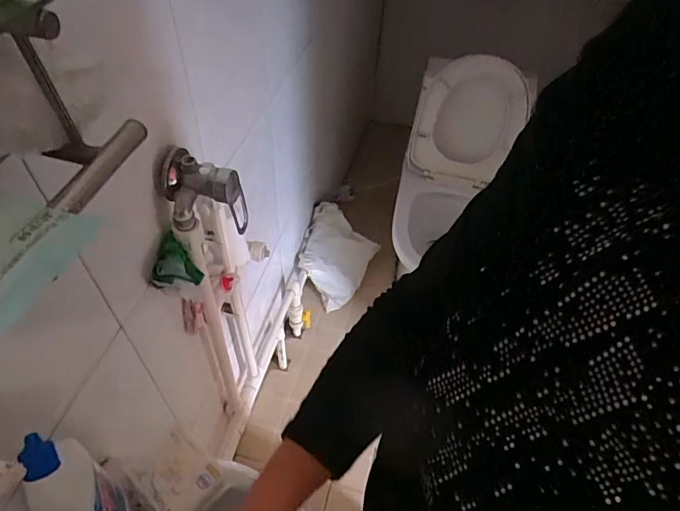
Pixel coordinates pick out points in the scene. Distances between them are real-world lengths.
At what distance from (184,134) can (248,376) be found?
0.63 meters

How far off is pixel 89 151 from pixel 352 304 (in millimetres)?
1474

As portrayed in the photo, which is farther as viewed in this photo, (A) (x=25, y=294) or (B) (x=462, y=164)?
(B) (x=462, y=164)

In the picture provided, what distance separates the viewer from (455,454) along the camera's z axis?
0.27m

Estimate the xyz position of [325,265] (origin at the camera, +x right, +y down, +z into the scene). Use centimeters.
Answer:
(-5.1, 3.4, 165.7)

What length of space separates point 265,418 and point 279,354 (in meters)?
0.20

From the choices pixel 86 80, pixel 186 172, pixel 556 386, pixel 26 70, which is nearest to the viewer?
pixel 556 386

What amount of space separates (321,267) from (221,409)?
0.59 meters

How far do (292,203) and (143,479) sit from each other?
3.671 ft

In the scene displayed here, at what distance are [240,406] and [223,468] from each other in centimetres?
58.1

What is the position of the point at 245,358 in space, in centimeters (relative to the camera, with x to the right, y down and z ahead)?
(-24.1, 26.2, 120.2)

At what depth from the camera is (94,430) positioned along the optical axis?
669mm

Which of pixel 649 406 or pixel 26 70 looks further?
pixel 26 70

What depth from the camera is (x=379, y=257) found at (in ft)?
6.14

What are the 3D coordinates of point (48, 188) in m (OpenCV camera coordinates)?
(-0.279, -0.064, 0.449)

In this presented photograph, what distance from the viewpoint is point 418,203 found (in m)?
1.61

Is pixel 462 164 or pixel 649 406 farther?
pixel 462 164

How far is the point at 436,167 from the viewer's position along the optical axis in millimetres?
1642

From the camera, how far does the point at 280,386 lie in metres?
1.54

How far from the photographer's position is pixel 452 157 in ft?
5.32

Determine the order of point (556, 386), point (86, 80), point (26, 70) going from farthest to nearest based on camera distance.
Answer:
point (86, 80) > point (26, 70) > point (556, 386)

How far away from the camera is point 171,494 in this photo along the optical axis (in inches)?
23.13

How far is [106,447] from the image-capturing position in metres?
0.68
